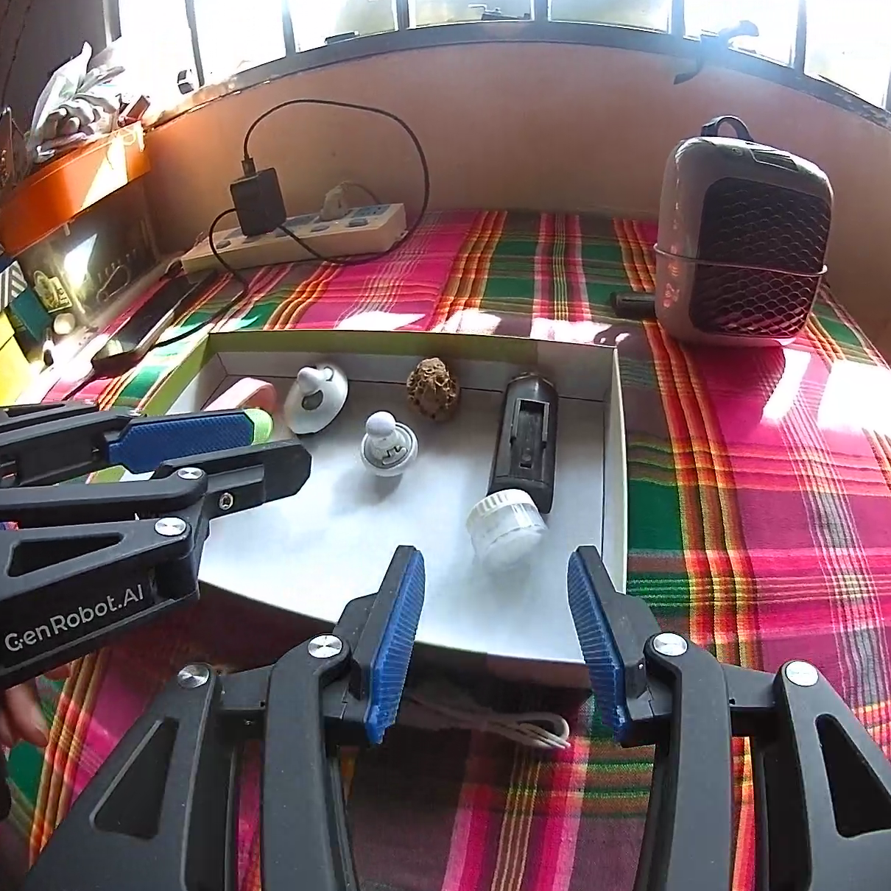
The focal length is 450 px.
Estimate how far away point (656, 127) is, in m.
0.354
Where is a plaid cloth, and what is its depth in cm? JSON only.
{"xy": [799, 521], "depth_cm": 17.6}
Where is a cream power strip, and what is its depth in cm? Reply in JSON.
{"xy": [370, 228], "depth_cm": 36.3}
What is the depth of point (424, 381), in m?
0.203
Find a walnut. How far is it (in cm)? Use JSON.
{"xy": [431, 385], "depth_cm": 20.1}
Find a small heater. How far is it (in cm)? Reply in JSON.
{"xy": [746, 208], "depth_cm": 19.2}
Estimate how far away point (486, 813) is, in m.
0.109
